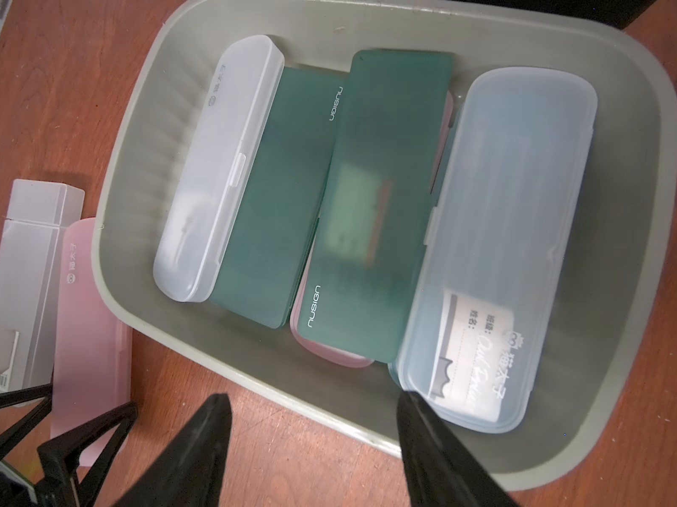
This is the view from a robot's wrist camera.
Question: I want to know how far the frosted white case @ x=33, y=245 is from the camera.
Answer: Its depth is about 26.6 centimeters.

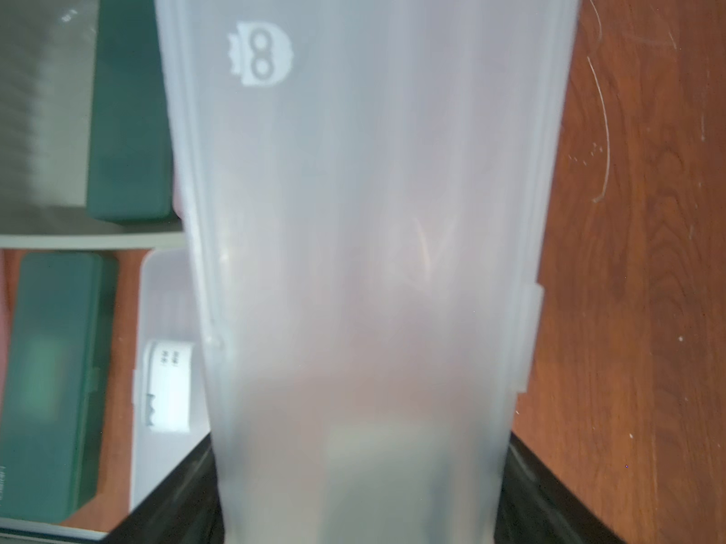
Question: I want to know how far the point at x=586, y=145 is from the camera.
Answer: Its depth is about 25.9 centimeters.

